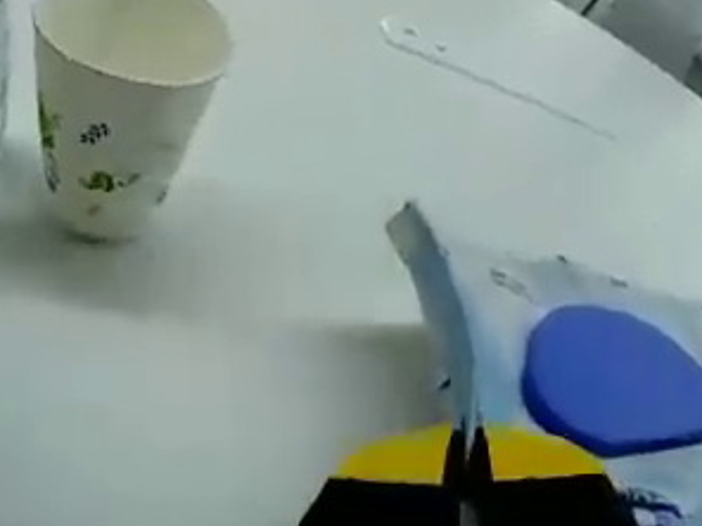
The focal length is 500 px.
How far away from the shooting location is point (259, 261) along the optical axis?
21.0cm

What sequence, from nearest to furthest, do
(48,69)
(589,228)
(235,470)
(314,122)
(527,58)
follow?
(48,69), (235,470), (314,122), (589,228), (527,58)

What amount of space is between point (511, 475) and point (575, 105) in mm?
525

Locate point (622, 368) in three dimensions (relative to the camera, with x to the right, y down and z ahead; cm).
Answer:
(9.8, 4.2, 16.4)

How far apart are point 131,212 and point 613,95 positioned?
0.68 m

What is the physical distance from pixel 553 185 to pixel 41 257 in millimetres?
343

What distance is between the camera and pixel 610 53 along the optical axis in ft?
2.77

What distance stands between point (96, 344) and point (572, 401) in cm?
16.1

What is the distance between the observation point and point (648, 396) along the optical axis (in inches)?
6.20

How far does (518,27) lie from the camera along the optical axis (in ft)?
2.01

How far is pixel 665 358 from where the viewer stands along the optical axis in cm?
17.4

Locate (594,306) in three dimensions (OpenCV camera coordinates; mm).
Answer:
(96, 19, 183)

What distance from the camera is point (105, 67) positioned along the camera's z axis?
0.17m

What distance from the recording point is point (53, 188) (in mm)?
161

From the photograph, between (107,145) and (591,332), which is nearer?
(107,145)

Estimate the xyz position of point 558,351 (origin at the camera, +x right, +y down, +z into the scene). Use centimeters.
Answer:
(7.0, 3.2, 16.2)

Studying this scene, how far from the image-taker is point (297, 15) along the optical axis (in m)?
0.36

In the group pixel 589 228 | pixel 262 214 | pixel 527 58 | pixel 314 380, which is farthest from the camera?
pixel 527 58

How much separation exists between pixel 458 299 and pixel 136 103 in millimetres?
108

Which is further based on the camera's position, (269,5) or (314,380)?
(269,5)

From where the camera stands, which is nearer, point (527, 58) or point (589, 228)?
point (589, 228)

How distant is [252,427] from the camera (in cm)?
16.5

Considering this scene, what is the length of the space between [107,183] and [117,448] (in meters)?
0.08
